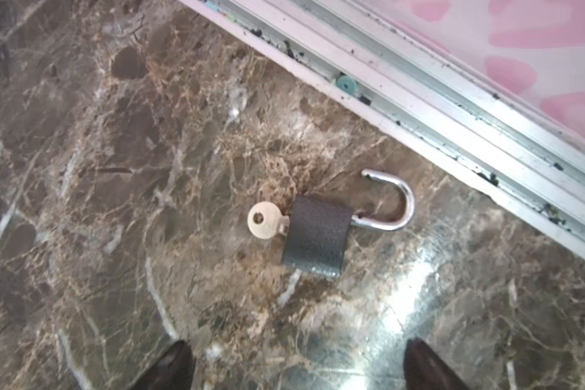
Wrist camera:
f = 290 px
Q1. Q: how far are the fingertips from the grey padlock?
A1. Around 5.5 cm, I'd say.

